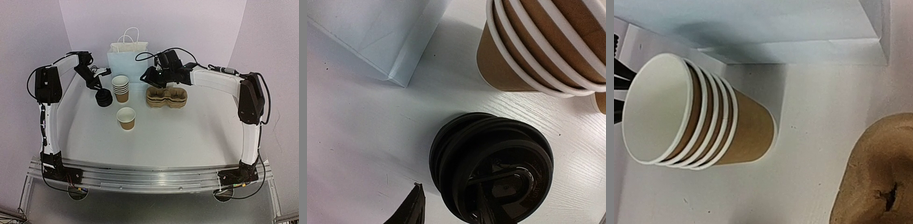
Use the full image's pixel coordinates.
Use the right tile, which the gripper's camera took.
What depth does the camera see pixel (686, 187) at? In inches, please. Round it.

The camera is 14in from pixel (686, 187).

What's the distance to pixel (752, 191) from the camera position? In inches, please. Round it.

12in, roughly.

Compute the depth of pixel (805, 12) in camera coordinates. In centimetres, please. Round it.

18cm from the camera.

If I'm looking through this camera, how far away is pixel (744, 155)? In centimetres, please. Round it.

Roughly 26cm.

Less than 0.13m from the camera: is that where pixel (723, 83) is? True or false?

false

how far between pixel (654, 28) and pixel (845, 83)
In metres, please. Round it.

Approximately 0.20m.

